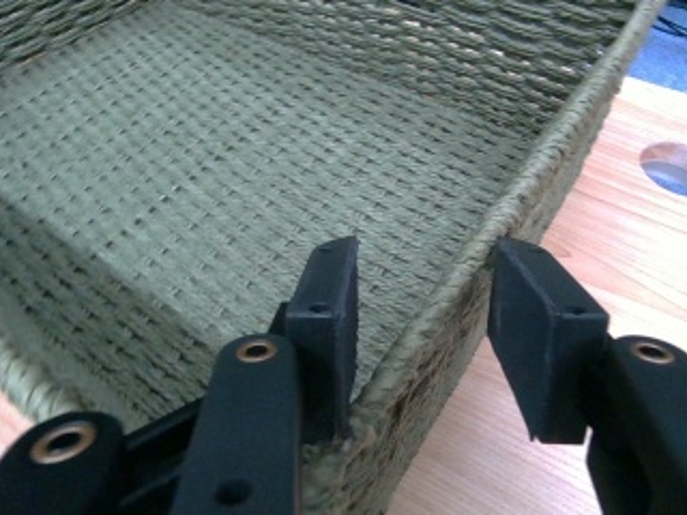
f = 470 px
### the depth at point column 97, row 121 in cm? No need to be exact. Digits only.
31

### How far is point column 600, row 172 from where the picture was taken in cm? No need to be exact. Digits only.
27

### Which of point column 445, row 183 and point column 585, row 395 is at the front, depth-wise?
point column 585, row 395

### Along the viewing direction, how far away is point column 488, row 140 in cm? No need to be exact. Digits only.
29

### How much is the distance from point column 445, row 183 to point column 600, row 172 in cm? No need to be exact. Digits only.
10

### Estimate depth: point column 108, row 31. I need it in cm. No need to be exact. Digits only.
37

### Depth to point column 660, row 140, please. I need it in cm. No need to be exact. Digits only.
29

